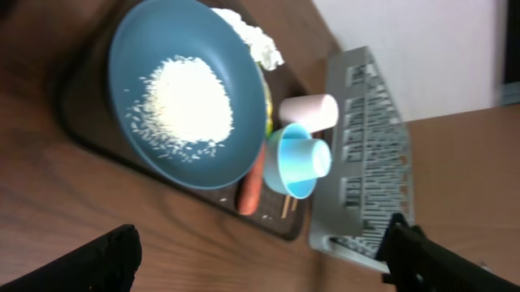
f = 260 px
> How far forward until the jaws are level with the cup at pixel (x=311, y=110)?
Around 0.352 m.
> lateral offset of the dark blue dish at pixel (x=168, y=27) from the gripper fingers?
0.105 m to the left.
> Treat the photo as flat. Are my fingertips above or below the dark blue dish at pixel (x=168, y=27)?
Below.
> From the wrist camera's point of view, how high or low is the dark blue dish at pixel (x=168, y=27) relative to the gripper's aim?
0.063 m up.
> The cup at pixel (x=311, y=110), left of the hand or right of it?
Right.
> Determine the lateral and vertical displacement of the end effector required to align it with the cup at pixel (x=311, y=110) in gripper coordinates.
0.083 m to the right, 0.068 m down.
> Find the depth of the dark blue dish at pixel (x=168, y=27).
Around 0.295 m.
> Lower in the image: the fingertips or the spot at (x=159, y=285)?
The spot at (x=159, y=285).
